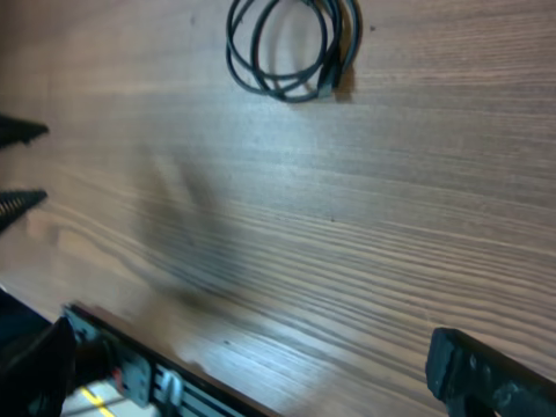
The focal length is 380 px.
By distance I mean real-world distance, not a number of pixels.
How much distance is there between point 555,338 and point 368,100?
0.233 meters

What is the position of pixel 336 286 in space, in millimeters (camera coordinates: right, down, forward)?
(55, 75, 364)

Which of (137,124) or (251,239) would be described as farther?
(137,124)

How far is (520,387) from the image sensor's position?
0.225 ft

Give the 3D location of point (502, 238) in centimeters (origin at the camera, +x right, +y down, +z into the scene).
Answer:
(16.9, 2.2, 29.2)

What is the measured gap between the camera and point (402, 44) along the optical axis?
1.084ft

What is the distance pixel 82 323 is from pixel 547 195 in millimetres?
601

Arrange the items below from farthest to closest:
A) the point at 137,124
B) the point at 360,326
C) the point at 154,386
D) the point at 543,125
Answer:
1. the point at 137,124
2. the point at 154,386
3. the point at 360,326
4. the point at 543,125

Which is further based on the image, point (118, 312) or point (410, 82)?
point (118, 312)

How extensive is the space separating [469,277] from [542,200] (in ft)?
0.248

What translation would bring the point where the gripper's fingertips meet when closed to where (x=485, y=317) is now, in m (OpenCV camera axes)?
(0.166, 0.050, 0.203)

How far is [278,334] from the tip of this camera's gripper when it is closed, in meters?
0.320

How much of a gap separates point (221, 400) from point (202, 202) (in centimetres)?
23.1

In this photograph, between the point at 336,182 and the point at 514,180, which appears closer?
the point at 514,180

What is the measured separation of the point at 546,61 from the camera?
0.910 ft

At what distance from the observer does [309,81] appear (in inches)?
14.89

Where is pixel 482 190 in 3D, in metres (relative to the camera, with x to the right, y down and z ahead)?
(0.158, -0.014, 0.299)

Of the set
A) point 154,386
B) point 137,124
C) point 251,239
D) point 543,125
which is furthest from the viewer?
point 137,124

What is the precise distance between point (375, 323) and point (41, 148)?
67.3 centimetres

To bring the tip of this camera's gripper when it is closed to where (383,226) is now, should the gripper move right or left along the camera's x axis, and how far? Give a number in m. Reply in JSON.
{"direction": "right", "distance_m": 0.099}

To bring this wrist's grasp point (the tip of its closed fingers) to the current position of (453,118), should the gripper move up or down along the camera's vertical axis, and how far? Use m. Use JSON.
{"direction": "up", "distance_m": 0.107}

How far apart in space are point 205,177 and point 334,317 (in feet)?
0.726

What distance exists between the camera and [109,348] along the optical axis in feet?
1.677

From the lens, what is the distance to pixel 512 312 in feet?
0.946

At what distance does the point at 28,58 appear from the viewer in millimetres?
714

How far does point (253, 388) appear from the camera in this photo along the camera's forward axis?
1.370ft

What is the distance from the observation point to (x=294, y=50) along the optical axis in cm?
38.8
